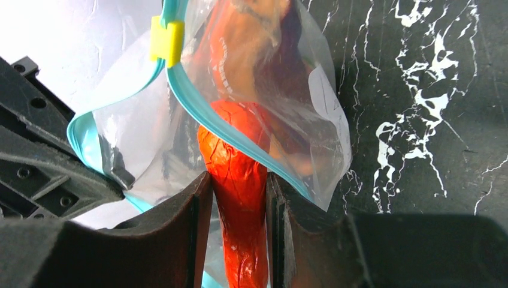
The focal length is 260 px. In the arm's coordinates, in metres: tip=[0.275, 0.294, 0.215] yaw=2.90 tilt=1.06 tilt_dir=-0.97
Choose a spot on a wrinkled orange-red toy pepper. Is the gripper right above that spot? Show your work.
Wrinkled orange-red toy pepper: at (238, 174)
Where the gripper would land: (394, 133)
Error right in the picture ≈ 0.018 m, ignoring height (the point only appears left of the landing spot because of the viewpoint)
Error up in the picture ≈ 0.010 m, ignoring height (the point only appears below the landing spot because of the viewpoint)
Picture right, in the arm's axes = (cos(yaw), sin(yaw)) = (cos(2.90), sin(2.90)) = (-0.971, 0.239)
Picture up, in the arm's axes = (-sin(yaw), cos(yaw)) = (-0.239, -0.971)
Move = error right × picture right + error up × picture up = 0.018 × (-0.971, 0.239) + 0.010 × (-0.239, -0.971) = (-0.020, -0.005) m
Target = tip + move = (0.275, 0.294) + (-0.020, -0.005) = (0.255, 0.289) m
Length of the move = √((-0.020)² + (-0.005)²) = 0.021 m
Lined up (within 0.02 m)? 0.021 ≥ 0.02, so no
